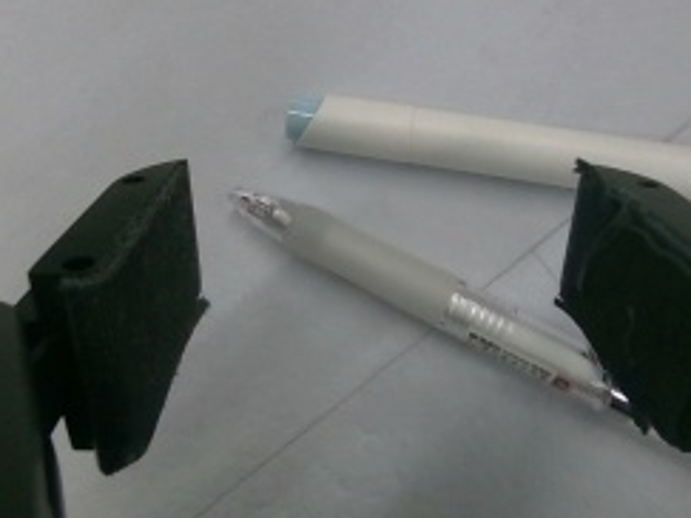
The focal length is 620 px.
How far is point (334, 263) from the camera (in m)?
0.137
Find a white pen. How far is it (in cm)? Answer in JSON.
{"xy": [385, 271], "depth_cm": 13.3}
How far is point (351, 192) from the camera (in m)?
0.144
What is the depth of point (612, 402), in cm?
12.6
